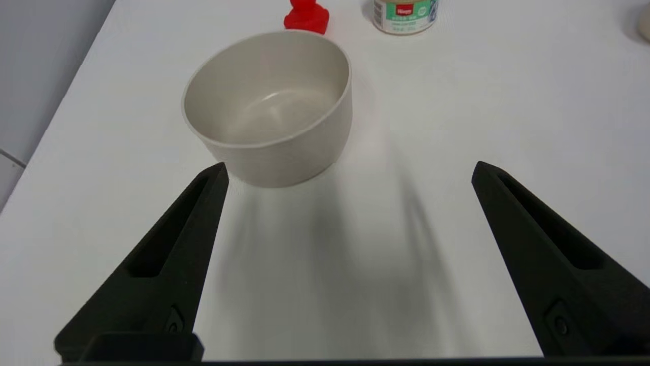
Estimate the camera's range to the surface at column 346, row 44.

Roughly 31.6 cm

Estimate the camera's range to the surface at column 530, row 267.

Roughly 8.8 cm

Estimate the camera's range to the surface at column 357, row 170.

Roughly 23.1 cm

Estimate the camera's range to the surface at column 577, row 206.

Roughly 19.4 cm

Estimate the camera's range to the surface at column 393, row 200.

Roughly 21.4 cm

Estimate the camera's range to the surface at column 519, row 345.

Roughly 15.9 cm

